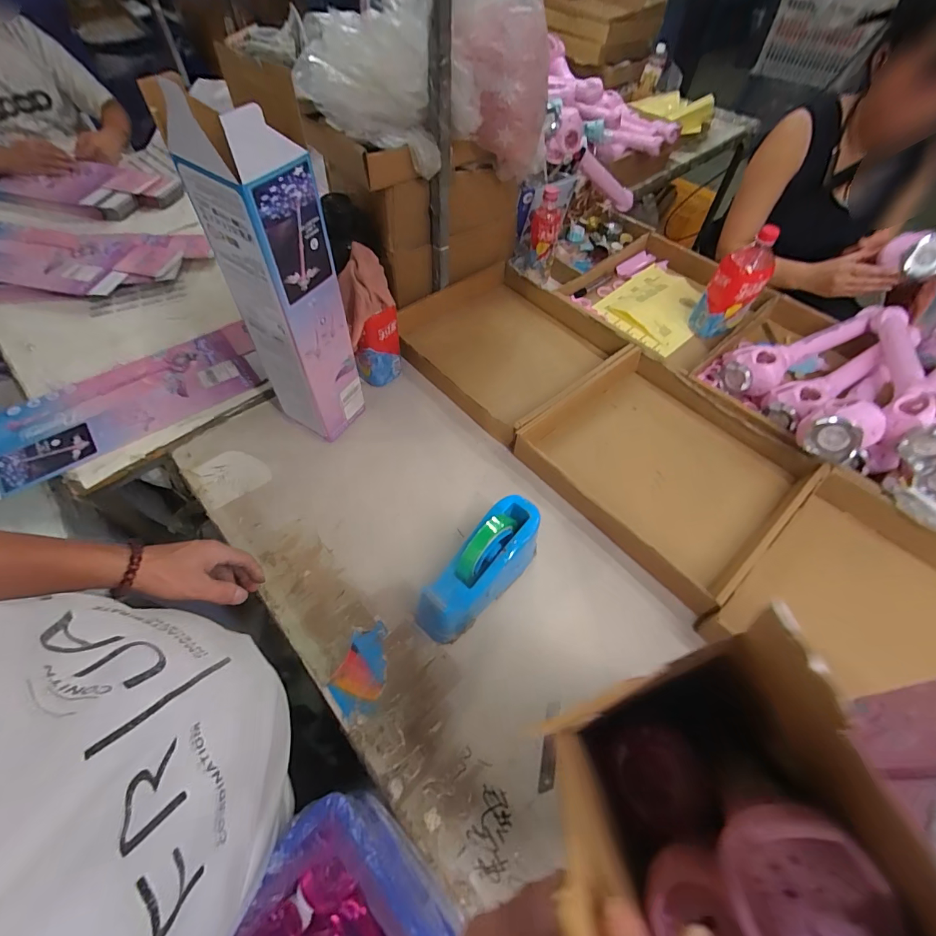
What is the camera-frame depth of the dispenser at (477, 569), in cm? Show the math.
Opposite edges: (535, 506), (427, 634)
Real size across the view ≈ 22.1 cm
Size in the image = √((535 - 427)² + (634 - 506)²) = 167 px
Focal length ≈ 430 px
Depth = focal length × real size / size in the image = 430 × 22.1 / 167 = 56.9 cm
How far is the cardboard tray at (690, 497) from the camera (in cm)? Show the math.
Opposite edges: (563, 394), (764, 551)
Real size across the view ≈ 42.6 cm
Size in the image = √((764 - 563)² + (551 - 394)²) = 255 px
Depth = focal length × real size / size in the image = 430 × 42.6 / 255 = 71.8 cm
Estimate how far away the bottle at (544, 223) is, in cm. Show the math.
Opposite edges: (551, 184), (540, 261)
Real size across the view ≈ 16.8 cm
Size in the image = √((551 - 540)² + (261 - 184)²) = 78 px
Depth = focal length × real size / size in the image = 430 × 16.8 / 78 = 92.6 cm
